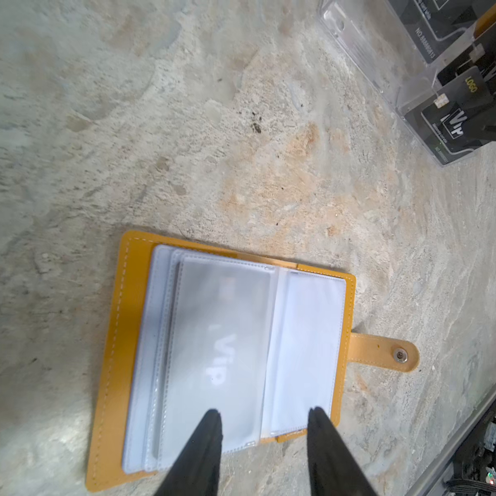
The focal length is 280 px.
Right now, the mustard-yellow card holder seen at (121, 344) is 0.069 m from the gripper tips.
